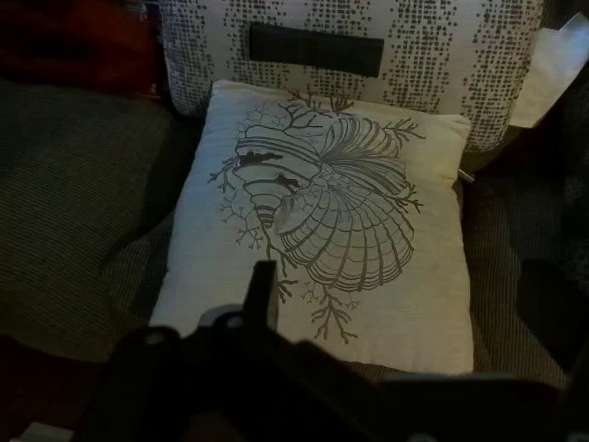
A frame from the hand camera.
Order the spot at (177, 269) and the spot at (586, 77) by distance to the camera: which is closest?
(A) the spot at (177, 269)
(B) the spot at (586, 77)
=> (A)
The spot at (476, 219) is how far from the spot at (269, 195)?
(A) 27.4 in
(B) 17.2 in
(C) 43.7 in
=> (B)
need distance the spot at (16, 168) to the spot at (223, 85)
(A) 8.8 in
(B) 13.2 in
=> (B)
